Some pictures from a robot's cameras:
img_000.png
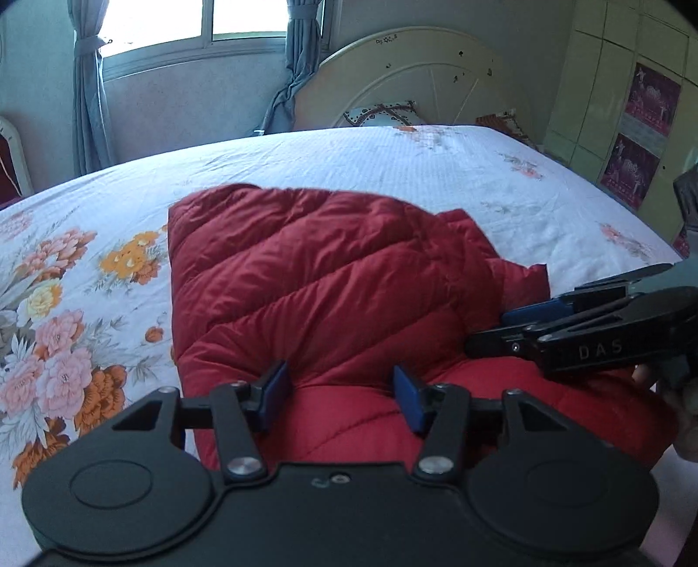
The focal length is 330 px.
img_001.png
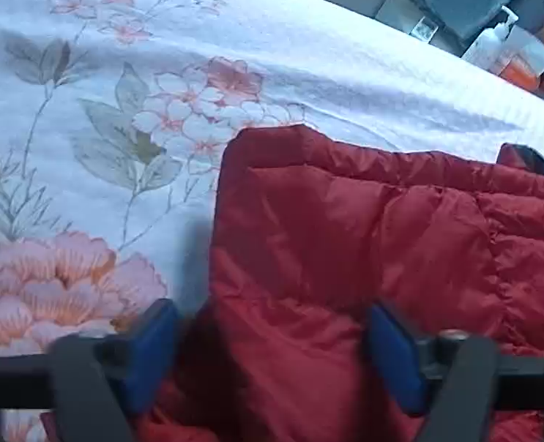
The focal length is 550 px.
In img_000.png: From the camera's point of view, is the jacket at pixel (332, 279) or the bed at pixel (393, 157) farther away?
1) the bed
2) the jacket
1)
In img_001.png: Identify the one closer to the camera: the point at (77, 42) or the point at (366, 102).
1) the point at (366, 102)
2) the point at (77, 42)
2)
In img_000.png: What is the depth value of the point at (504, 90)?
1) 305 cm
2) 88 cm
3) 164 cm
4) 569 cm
3)
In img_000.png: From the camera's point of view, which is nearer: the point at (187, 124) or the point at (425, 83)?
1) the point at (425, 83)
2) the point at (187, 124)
2)
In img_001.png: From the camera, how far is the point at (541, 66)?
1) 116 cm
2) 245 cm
1)
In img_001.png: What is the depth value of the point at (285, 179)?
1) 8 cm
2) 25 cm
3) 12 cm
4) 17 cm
4)
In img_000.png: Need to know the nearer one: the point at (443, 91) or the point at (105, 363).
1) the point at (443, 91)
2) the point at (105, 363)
2)
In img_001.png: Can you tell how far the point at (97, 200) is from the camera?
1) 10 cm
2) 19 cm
2)
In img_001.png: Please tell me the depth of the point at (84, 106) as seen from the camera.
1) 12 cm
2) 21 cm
2)
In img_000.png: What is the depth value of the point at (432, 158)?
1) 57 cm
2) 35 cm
1)
